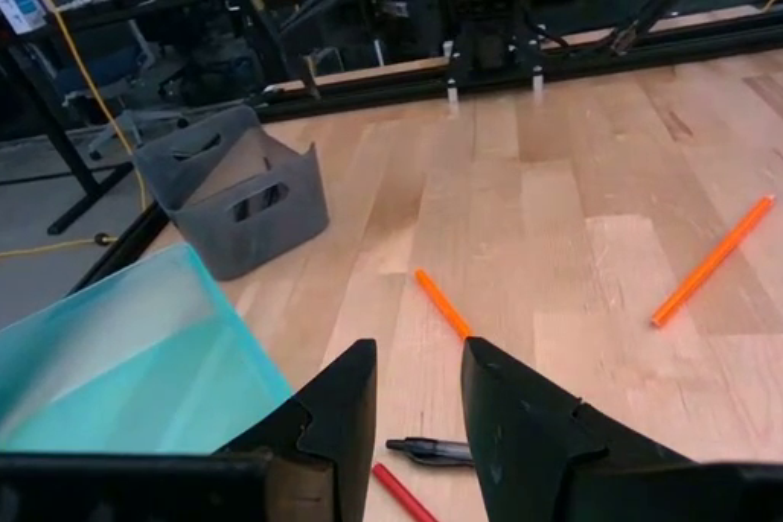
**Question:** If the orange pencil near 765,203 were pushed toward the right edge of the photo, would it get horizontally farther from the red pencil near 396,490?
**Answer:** yes

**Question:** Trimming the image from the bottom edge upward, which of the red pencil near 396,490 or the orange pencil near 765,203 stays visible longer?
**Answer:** the orange pencil

